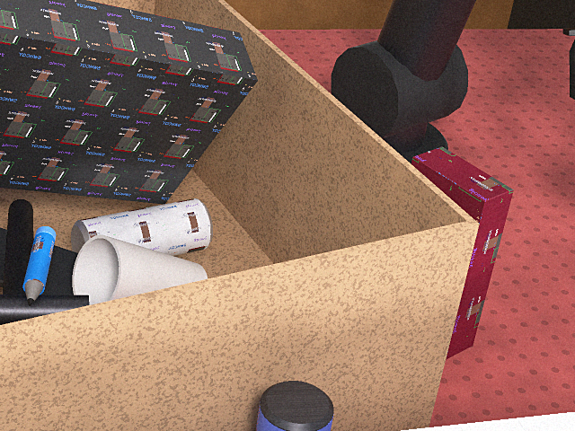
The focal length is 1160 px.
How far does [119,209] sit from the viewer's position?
1238 millimetres

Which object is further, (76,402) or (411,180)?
(411,180)

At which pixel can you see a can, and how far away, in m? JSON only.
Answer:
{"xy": [153, 227], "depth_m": 1.134}

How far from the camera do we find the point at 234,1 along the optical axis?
3.468 m

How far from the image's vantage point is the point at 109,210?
1.234 metres

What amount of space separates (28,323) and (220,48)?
0.411 m

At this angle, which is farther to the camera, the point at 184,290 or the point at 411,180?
the point at 411,180

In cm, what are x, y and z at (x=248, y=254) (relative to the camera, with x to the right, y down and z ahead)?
(-4.0, 4.0, 119.6)

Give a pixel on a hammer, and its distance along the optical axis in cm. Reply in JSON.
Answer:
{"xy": [17, 268], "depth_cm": 97.6}

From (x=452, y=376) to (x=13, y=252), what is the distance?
1.359ft

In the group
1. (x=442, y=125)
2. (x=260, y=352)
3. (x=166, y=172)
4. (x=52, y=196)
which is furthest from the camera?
(x=442, y=125)

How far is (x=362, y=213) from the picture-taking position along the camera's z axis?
40.09 inches

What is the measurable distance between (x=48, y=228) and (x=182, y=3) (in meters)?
0.400

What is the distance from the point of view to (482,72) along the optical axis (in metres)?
1.654

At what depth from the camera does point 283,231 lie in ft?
3.792

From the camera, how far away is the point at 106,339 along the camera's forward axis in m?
0.759

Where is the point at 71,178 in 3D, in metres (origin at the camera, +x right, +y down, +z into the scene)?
(-0.204, -0.035, 1.091)

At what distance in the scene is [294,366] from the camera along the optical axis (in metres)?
0.867

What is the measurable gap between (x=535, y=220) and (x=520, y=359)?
264 millimetres
